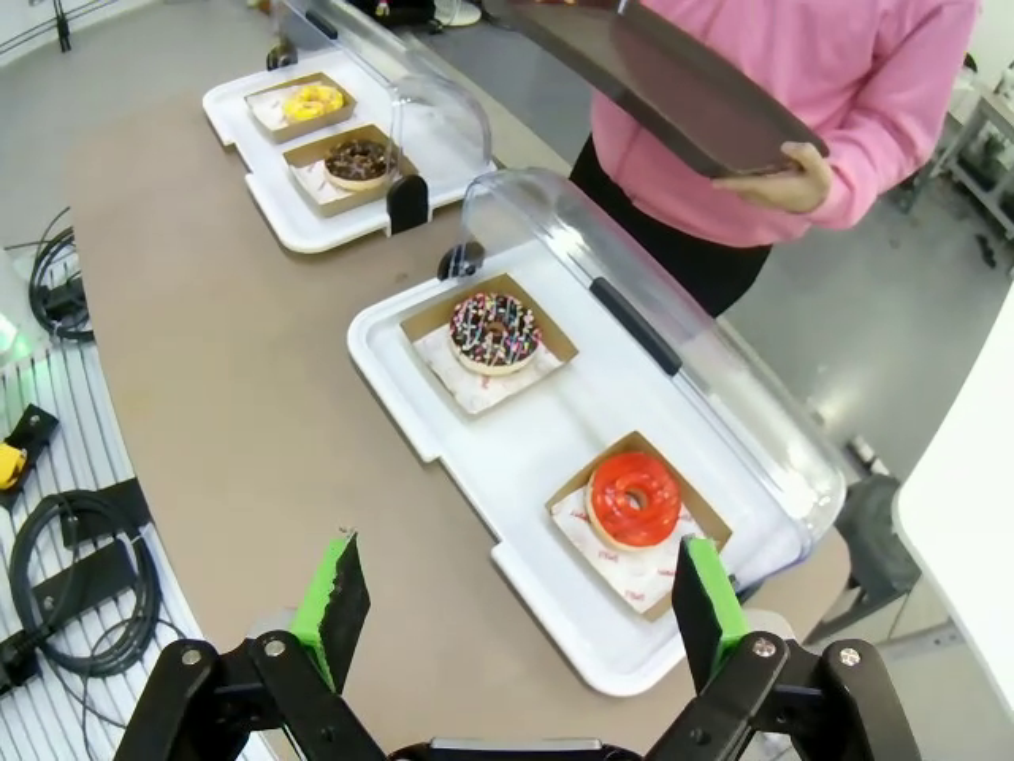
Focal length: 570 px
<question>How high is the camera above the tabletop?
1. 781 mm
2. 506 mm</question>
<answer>2</answer>
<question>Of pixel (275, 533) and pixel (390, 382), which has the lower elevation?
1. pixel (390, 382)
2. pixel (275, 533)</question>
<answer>2</answer>
